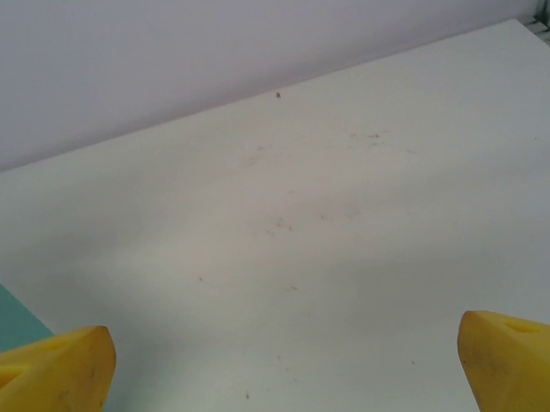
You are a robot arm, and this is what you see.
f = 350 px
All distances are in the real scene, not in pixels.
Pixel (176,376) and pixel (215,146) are 0.309 m apart.
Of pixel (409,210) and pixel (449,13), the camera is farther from pixel (449,13).
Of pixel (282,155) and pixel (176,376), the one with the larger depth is pixel (282,155).
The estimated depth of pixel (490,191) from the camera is 0.322 m.
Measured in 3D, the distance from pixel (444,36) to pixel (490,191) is 0.287 m.
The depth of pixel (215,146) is 0.502 m.
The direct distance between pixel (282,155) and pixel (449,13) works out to 0.299 m.
